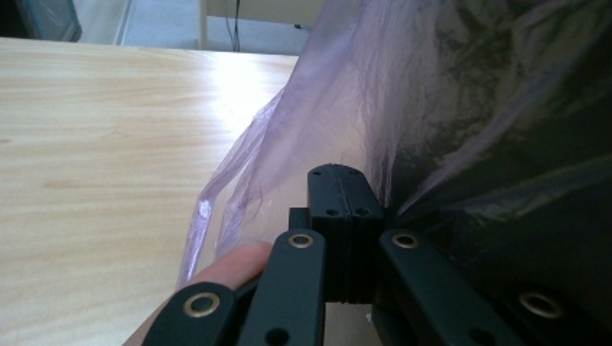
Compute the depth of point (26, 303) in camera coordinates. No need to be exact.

7 inches

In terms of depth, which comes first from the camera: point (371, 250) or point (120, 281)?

point (371, 250)

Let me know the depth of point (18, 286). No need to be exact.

7 inches

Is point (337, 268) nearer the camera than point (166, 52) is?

yes

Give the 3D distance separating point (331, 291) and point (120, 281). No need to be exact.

6 inches

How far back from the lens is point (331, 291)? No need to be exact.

3 inches

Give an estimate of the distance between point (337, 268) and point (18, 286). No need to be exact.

8 inches

